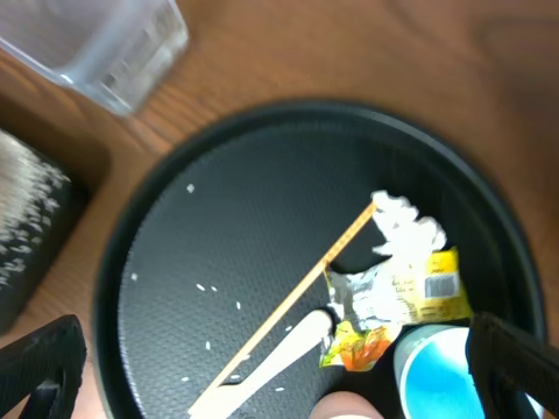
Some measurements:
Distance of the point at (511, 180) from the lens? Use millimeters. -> 322mm
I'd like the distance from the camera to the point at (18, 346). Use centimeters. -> 7.5cm
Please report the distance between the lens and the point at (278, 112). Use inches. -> 13.3in
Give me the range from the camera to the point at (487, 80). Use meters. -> 0.337m
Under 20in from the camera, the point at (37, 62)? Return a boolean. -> true
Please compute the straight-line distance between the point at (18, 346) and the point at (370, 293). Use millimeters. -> 248mm
